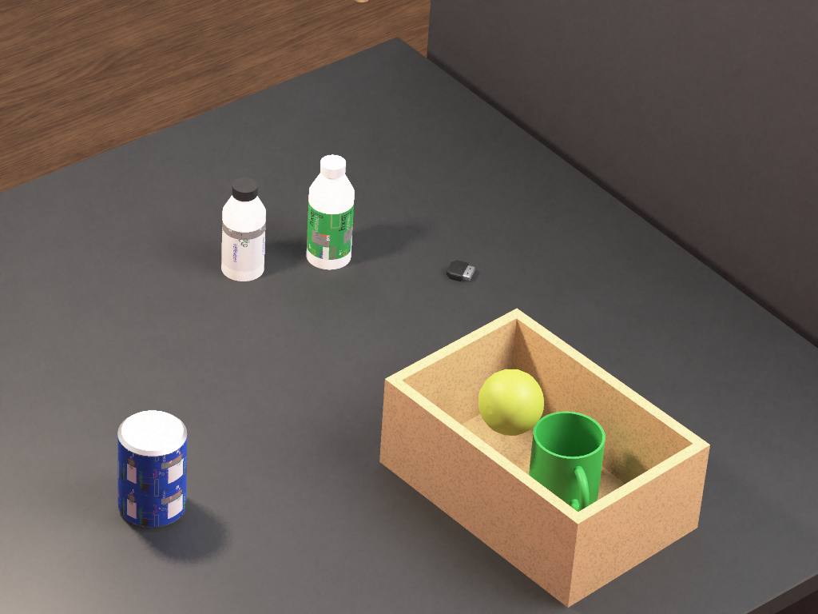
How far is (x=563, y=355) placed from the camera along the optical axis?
3.42 meters

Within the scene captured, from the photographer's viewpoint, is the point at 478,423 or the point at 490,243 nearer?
the point at 478,423

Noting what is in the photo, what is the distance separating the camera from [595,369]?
3393mm

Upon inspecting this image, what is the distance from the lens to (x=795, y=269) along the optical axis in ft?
12.21

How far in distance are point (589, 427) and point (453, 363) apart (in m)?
0.17

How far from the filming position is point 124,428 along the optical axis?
3287 millimetres

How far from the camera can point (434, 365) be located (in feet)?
11.12

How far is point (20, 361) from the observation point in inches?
139.25

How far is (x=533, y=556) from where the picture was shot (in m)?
3.28

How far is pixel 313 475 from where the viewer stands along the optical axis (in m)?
3.41

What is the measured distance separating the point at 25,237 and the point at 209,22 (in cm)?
164.7

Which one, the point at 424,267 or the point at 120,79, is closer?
the point at 424,267

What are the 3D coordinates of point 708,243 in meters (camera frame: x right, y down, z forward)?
(0.373, -0.079, 3.840)

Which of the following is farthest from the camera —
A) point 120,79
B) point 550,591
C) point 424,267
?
point 120,79

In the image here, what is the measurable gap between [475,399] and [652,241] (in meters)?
0.42

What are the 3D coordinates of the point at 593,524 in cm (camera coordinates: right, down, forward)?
(19.2, 22.7, 321.6)

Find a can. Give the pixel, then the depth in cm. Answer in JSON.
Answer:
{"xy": [152, 468], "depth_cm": 327.2}

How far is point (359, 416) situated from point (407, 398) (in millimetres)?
162
